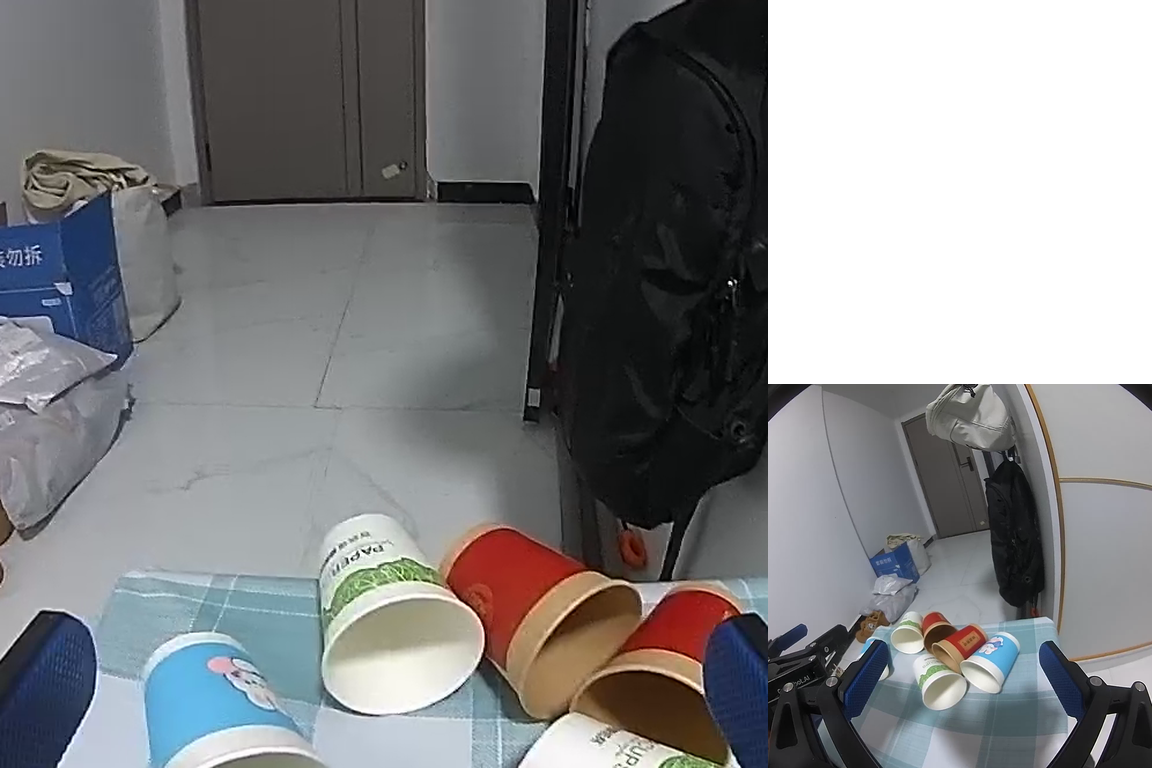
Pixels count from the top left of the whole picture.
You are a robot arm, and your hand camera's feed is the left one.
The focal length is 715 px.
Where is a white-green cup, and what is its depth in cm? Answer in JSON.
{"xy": [392, 619], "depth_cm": 30.7}
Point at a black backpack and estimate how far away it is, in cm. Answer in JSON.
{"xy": [687, 283], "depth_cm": 48.8}
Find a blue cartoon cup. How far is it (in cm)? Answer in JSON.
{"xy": [230, 752], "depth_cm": 21.7}
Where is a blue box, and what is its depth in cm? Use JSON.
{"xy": [40, 283], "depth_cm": 120.6}
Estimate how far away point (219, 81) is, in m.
2.283
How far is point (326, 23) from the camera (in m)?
2.154
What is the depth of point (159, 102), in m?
2.227
